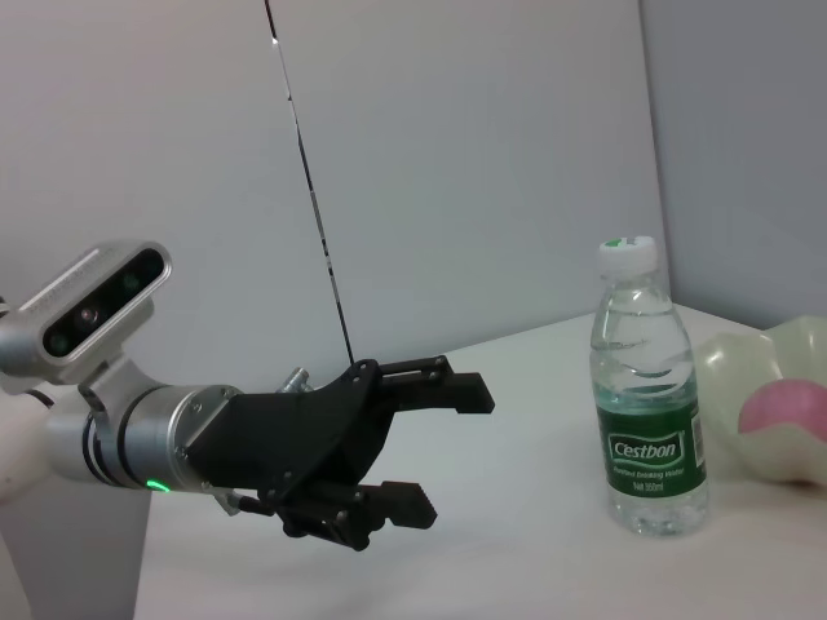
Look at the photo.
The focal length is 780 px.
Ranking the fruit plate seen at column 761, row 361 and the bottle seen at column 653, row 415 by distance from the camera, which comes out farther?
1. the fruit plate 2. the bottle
1. the fruit plate

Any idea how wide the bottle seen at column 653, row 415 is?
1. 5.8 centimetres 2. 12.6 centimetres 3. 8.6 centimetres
1. 5.8 centimetres

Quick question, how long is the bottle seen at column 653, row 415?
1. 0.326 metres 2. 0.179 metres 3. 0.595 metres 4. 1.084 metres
2. 0.179 metres

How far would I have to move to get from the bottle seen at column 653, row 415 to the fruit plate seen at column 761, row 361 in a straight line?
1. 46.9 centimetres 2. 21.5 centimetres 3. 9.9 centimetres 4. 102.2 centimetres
2. 21.5 centimetres

